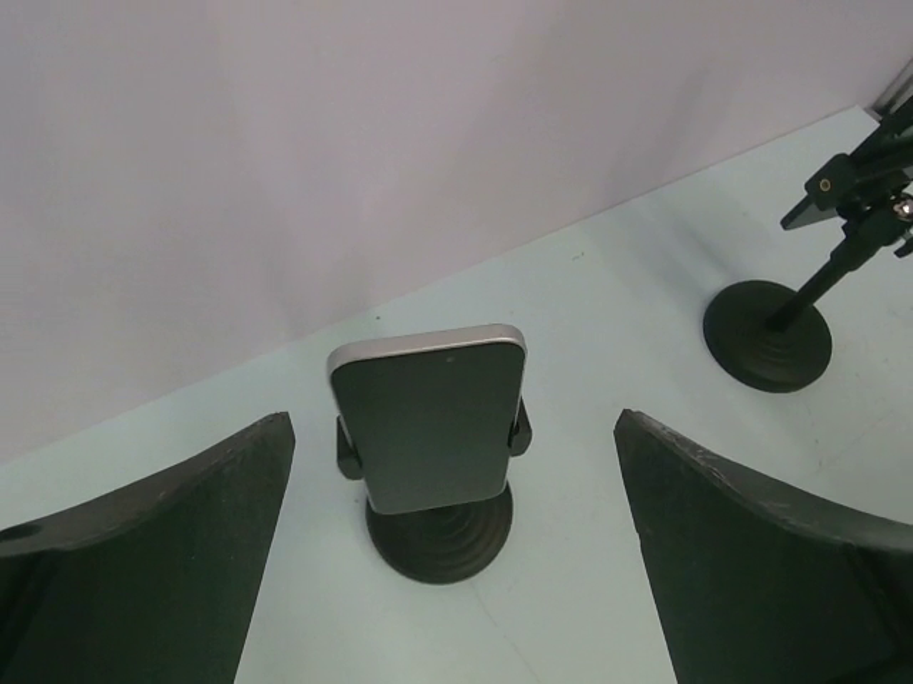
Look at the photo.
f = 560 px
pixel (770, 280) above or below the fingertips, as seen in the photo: above
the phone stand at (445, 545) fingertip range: 11 inches
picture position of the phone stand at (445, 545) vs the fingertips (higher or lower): lower
